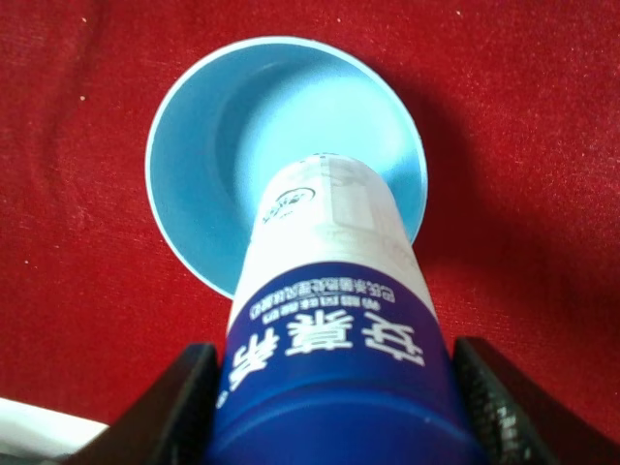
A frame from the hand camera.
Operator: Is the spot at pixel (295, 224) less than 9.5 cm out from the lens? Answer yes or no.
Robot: no
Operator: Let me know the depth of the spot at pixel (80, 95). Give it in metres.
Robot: That's 0.290 m.
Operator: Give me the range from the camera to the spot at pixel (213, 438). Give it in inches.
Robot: It's 3.3 in away.
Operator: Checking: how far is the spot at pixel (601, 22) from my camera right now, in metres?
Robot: 0.251 m.
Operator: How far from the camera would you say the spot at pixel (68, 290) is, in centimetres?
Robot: It's 33.2 cm away.
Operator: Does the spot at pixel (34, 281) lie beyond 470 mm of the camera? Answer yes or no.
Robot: no
